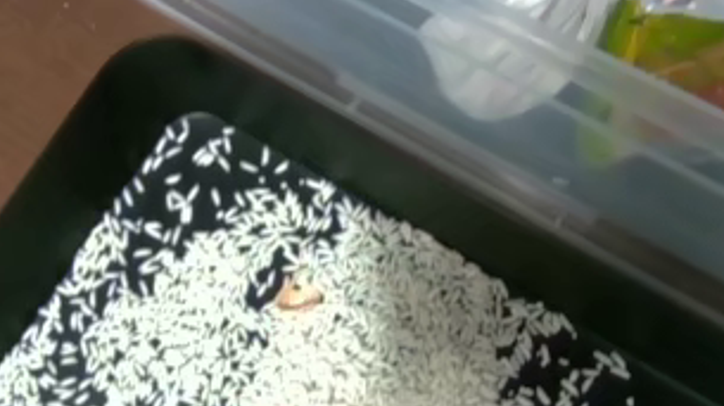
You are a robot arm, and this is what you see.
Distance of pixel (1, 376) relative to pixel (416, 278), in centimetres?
15.3 cm
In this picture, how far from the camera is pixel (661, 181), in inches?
8.5 in
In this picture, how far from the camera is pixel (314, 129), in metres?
0.275 m
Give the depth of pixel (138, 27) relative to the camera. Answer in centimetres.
31.0 cm
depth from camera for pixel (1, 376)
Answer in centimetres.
26.6 cm
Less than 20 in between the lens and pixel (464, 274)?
Yes
